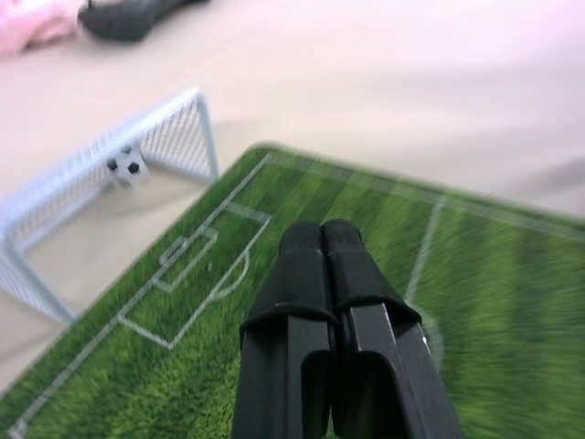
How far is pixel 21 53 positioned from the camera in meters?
0.450

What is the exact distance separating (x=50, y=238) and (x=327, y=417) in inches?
7.91

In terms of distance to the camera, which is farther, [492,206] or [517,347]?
[492,206]

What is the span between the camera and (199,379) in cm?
13.5

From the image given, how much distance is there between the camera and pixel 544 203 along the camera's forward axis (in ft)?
0.592

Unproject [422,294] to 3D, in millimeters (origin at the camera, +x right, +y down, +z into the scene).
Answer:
(55, 32, 151)

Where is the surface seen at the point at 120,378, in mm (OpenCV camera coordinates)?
(-66, 61, 138)

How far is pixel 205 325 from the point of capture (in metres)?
0.152

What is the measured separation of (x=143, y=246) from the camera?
192mm

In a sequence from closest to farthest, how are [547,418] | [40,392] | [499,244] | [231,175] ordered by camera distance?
1. [547,418]
2. [40,392]
3. [499,244]
4. [231,175]

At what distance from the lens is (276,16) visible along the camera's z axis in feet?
1.513

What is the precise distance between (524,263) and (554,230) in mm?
29

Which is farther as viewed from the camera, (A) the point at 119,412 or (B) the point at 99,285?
(B) the point at 99,285

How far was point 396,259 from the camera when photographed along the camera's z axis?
6.51 inches

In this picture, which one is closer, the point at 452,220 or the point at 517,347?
the point at 517,347

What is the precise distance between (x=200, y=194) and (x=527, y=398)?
0.184 m

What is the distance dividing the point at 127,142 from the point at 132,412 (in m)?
0.110

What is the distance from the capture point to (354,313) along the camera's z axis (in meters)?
0.065

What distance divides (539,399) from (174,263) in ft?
0.516

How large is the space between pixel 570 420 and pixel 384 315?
99 mm

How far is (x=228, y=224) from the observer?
19.5 cm

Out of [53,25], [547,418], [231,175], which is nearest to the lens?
[547,418]

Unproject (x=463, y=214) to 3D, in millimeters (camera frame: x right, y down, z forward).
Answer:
(87, -3, 181)
